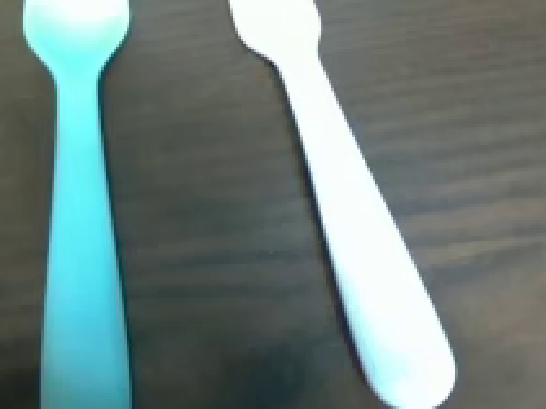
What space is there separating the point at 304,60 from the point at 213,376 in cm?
9.7

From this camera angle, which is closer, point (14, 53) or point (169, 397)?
point (169, 397)

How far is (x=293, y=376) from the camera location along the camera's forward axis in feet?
0.706

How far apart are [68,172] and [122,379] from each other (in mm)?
60

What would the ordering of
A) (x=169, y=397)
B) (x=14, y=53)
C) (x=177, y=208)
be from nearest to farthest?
1. (x=169, y=397)
2. (x=177, y=208)
3. (x=14, y=53)

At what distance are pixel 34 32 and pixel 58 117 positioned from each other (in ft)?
0.096

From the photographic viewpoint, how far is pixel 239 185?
0.782ft

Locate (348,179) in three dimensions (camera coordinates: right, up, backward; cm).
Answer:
(1.9, 0.7, -23.2)

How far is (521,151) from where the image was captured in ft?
0.808

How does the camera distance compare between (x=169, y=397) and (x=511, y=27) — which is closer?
(x=169, y=397)

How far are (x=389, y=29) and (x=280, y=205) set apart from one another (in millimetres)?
70

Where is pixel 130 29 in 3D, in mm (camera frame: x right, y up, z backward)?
(-45, 55, -261)

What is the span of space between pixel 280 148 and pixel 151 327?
0.209ft

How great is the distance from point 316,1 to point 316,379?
120 millimetres

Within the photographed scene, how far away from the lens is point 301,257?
23.0 cm

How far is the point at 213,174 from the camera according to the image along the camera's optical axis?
0.785ft

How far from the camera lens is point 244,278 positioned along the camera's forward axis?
0.742 ft

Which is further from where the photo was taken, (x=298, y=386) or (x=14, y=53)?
(x=14, y=53)

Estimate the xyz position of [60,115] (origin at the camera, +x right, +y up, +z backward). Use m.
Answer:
(-0.062, 0.026, -0.239)

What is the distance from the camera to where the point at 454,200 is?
0.238 m

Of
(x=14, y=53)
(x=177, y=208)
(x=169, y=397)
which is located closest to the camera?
(x=169, y=397)

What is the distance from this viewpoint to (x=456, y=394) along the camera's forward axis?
21.5cm

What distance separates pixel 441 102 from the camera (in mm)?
253
